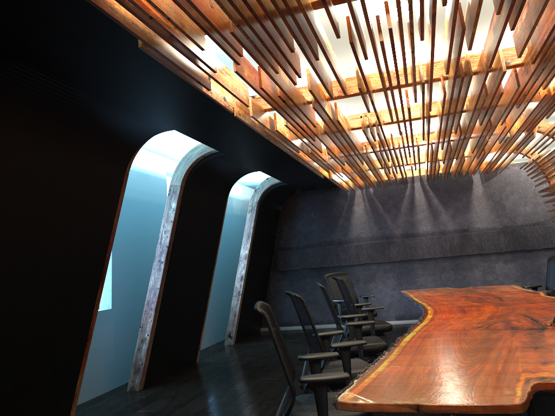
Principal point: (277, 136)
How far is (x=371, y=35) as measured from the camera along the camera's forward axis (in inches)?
128

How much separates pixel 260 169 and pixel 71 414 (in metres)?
4.30

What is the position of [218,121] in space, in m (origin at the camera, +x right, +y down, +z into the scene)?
(-0.65, -0.17, 5.23)

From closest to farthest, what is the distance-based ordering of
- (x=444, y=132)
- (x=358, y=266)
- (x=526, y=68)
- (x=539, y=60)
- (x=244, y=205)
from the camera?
(x=539, y=60)
(x=526, y=68)
(x=444, y=132)
(x=358, y=266)
(x=244, y=205)

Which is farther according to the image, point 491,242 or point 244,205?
point 244,205

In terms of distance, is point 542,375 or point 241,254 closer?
point 542,375

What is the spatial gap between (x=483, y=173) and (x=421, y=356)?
7.83 meters

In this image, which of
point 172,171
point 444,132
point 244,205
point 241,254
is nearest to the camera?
point 444,132

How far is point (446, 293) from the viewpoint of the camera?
281 inches

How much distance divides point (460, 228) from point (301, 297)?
288 inches

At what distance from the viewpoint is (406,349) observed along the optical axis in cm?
330

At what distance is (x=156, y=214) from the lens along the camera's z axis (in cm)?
829

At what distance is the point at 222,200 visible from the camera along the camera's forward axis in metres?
8.12

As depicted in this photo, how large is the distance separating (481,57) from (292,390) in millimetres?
3191

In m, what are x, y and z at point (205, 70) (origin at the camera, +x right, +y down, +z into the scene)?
(-0.54, -0.50, 3.58)

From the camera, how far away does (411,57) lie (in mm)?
3814

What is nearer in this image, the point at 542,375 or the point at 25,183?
the point at 542,375

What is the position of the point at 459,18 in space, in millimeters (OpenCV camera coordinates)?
(1274, -828, 3330)

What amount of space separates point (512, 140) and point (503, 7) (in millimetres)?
4511

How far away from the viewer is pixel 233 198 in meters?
11.9

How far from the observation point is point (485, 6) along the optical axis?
4.34m

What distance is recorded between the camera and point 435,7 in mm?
2942

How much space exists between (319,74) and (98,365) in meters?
5.08
